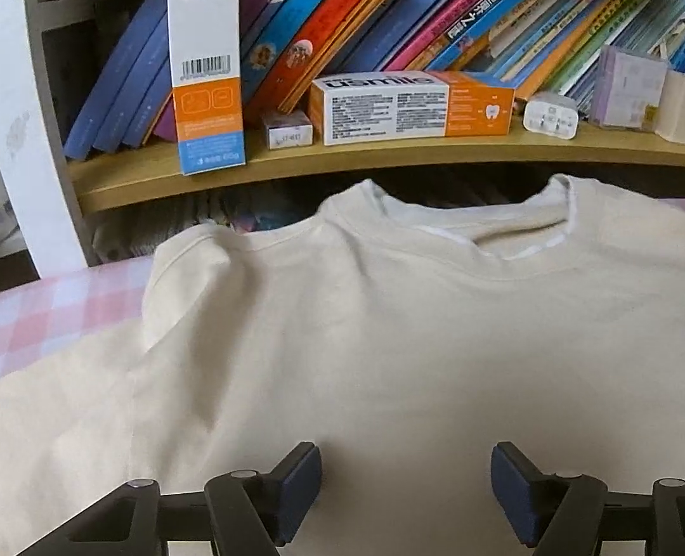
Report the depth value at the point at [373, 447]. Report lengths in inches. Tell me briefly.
That's 6.3 inches.
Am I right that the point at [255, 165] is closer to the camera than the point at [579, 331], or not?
Nope
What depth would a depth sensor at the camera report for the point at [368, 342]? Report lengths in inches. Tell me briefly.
Maybe 7.9 inches.
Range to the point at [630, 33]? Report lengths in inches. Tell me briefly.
I'd estimate 13.7 inches.
